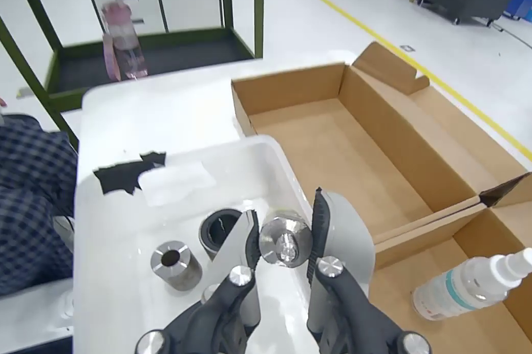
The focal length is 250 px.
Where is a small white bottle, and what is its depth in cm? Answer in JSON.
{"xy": [481, 282], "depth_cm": 18.3}
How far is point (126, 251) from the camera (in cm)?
28.8
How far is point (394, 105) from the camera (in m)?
0.37
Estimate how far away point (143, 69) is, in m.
0.82
